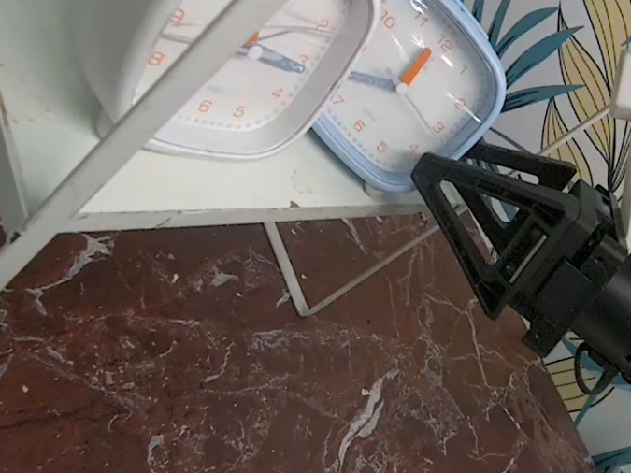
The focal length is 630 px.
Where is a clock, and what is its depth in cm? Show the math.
Location: (420, 94)
Endpoints: (377, 190), (458, 0)
Span in the image = √((458 - 377)² + (190 - 0)²) = 207 px
Physical span ≈ 10.0 cm
Distance = focal length × physical span / span in the image = 630 × 10.0 / 207 = 30.4 cm
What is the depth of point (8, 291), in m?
0.34
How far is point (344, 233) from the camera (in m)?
0.60
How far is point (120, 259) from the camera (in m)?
0.40
